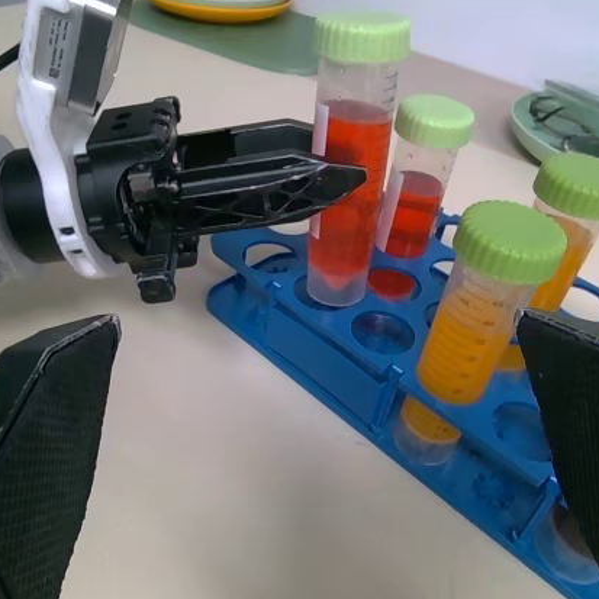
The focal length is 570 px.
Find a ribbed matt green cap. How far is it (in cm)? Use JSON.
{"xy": [360, 36], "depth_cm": 18.5}
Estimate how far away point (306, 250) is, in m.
0.289
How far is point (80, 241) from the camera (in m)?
0.211
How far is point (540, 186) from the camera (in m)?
0.223
